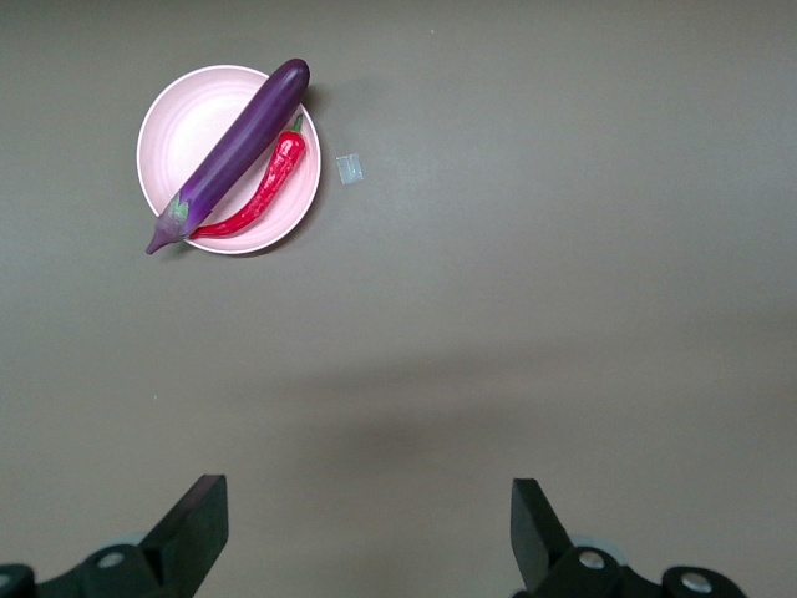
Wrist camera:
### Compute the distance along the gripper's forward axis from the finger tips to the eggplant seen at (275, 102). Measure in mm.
340mm.

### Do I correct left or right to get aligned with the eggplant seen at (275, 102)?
Left.

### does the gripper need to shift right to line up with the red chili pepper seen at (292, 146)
No.

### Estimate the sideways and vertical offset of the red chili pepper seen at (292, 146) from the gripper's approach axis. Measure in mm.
Left: 108mm and up: 199mm.

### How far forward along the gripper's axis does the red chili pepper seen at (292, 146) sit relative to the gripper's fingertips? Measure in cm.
36.7cm.

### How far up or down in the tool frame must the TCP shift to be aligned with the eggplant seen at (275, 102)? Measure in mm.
Up: 236mm.

